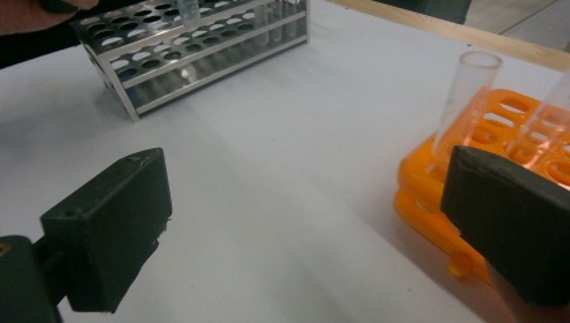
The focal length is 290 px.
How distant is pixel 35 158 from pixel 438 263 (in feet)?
1.130

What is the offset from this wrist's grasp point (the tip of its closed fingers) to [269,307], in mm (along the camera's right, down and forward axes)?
(-17, 76, 53)

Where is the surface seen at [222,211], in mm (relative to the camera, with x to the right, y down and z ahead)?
(-45, 37, 213)

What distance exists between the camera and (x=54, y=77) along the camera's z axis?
0.375 meters

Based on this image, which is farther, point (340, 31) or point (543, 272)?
point (340, 31)

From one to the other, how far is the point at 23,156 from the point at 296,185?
25.9 centimetres

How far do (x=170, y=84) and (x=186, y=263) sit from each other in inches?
7.79

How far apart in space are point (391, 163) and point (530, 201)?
17.4cm

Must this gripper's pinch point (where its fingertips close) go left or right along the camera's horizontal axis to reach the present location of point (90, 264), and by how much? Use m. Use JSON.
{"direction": "left", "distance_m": 0.048}

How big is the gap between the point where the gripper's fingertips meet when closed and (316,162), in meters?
0.130

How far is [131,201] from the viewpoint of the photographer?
0.070m

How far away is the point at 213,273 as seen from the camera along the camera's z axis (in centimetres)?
18.1

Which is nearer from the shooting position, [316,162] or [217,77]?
[316,162]

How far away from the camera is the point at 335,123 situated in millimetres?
274

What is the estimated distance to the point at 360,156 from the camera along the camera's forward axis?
0.793 ft

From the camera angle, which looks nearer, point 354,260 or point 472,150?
point 472,150

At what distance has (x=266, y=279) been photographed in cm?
17.7

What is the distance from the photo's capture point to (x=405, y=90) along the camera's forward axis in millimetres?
302

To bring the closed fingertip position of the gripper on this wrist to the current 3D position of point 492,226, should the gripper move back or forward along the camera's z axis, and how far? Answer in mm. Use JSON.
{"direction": "back", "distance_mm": 40}

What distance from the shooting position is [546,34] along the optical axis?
177.9cm

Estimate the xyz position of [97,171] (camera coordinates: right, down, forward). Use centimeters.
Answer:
(-16.1, 0.9, 25.1)

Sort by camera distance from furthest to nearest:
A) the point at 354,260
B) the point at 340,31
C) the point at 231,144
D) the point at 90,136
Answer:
the point at 340,31
the point at 90,136
the point at 231,144
the point at 354,260

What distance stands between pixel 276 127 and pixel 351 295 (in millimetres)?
161

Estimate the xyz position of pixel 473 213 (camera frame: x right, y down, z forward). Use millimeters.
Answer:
(50, 14, 77)

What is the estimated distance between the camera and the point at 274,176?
23.3cm

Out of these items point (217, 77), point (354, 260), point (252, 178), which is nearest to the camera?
point (354, 260)

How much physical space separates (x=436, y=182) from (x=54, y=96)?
0.411 m
